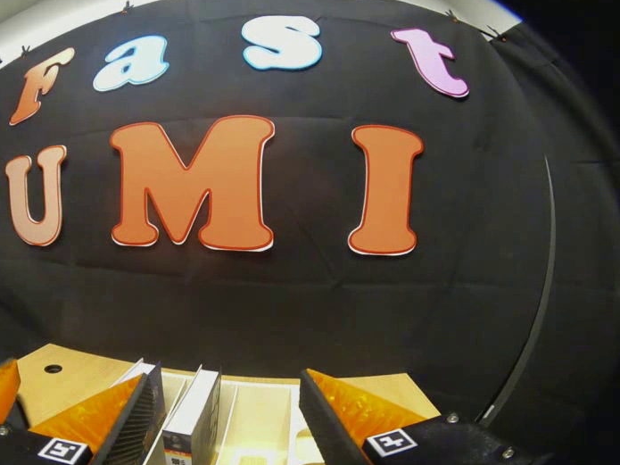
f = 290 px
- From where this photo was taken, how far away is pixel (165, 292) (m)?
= 0.568
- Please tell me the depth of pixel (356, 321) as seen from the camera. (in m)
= 0.622
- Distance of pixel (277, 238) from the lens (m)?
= 0.564
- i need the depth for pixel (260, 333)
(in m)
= 0.606
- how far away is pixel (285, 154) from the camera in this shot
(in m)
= 0.540
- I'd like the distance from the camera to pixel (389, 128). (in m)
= 0.554
